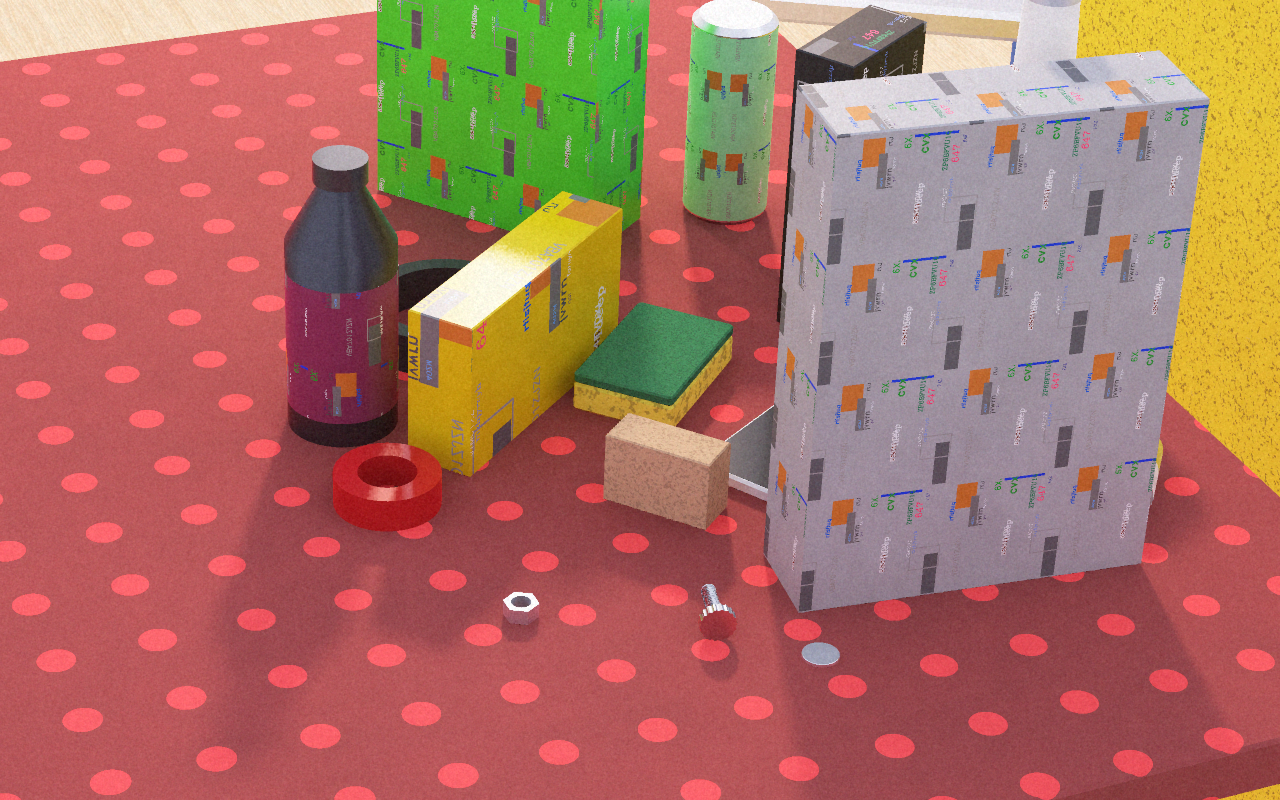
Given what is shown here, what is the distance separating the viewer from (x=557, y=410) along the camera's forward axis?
1.755m

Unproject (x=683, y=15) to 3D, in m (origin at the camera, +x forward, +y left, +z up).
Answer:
(2.224, -0.031, 0.274)

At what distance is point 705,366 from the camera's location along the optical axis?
1769mm

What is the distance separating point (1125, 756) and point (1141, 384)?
198 millimetres

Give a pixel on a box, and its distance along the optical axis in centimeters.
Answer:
(666, 471), 164.9 centimeters

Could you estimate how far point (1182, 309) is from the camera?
2.310 m

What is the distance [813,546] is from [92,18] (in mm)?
2605

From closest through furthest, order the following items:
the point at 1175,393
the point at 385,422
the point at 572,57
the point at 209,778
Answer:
the point at 209,778 < the point at 385,422 < the point at 572,57 < the point at 1175,393

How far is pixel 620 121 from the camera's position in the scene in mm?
1892

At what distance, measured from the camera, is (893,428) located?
1550mm

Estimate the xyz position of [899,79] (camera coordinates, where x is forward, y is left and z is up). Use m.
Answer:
(1.508, -0.125, 0.155)

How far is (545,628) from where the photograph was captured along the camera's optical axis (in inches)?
61.95

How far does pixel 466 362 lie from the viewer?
165.5 centimetres

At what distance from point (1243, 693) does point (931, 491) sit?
7.25 inches

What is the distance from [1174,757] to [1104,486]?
167 millimetres

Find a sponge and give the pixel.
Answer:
(653, 365)

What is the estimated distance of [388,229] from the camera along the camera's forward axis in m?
1.674

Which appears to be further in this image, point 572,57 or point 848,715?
point 572,57

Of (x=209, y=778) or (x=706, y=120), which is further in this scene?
(x=706, y=120)
